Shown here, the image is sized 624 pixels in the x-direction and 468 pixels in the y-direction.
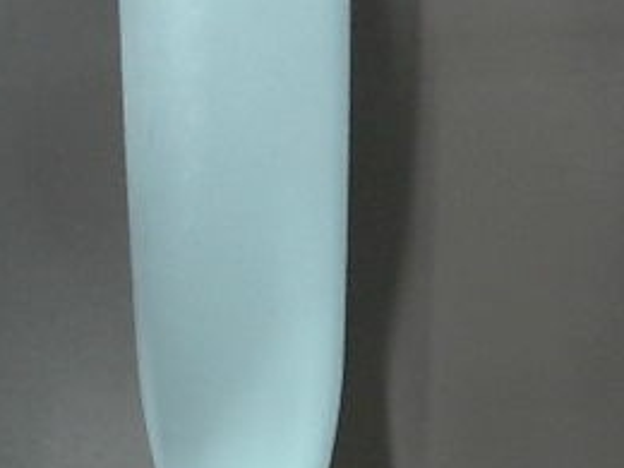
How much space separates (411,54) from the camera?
25.1cm

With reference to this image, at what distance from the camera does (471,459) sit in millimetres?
267

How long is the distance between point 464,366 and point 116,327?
3.23 inches

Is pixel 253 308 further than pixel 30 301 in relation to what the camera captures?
No

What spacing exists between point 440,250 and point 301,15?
8.3 centimetres

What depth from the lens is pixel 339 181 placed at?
0.21 metres

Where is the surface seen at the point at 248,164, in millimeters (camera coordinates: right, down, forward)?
(-11, -12, 194)

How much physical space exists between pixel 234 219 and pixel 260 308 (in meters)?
0.02

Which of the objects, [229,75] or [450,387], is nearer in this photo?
[229,75]

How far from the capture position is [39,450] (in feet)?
0.84

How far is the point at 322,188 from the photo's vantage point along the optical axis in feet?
0.66

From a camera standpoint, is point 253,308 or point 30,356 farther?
point 30,356

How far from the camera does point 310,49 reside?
0.642ft

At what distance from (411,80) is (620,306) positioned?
7.2cm

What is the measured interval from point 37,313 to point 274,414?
0.08 m

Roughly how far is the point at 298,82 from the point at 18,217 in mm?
87

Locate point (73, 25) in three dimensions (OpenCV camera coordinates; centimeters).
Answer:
(-5.2, -4.5, 24.4)

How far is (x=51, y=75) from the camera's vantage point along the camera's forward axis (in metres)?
0.24

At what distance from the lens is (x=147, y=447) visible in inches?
10.22

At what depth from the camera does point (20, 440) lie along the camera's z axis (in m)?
0.26

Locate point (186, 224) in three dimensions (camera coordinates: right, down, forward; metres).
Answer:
(-0.022, -0.002, 0.193)
